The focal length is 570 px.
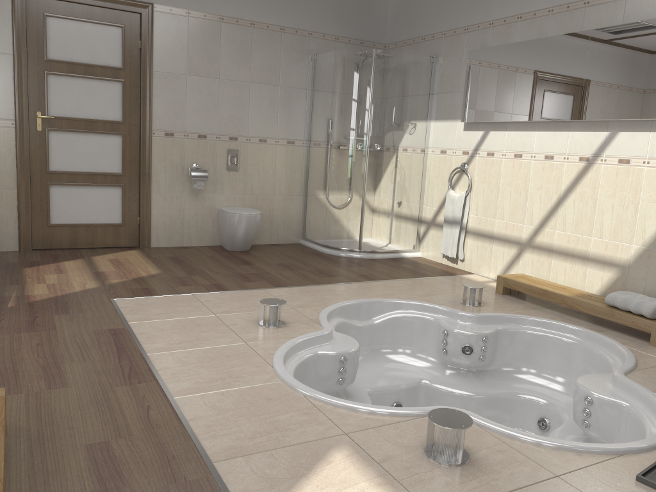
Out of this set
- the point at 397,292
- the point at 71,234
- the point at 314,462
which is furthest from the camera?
the point at 71,234

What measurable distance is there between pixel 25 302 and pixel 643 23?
13.5ft

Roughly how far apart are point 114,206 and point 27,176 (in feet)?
2.38

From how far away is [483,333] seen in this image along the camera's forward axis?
11.4 ft

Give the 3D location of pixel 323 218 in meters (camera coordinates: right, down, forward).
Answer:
(-0.05, -0.27, 5.58)

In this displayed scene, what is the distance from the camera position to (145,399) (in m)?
2.19

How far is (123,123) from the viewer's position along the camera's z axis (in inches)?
195

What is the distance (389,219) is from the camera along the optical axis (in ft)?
17.8

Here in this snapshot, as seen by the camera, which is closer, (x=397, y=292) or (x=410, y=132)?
(x=397, y=292)

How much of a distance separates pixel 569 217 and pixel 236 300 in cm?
245

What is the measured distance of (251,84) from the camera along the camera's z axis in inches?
214

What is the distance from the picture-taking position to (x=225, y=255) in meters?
5.10

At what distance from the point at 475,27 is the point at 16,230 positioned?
4231 millimetres

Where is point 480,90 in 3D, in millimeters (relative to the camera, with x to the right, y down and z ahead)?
(1272, -1304, 4749)

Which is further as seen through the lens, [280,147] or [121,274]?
[280,147]

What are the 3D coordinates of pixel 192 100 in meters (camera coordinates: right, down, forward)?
(-1.24, -1.33, 5.19)

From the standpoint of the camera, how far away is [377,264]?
5.13 m

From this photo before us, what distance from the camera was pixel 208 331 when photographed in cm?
302

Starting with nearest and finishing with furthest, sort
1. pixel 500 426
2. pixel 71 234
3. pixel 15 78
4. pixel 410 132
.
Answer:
pixel 500 426 < pixel 15 78 < pixel 71 234 < pixel 410 132

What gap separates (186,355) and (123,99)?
121 inches

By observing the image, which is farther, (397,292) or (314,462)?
(397,292)

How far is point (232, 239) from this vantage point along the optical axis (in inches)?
206

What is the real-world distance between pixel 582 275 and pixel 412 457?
2678mm
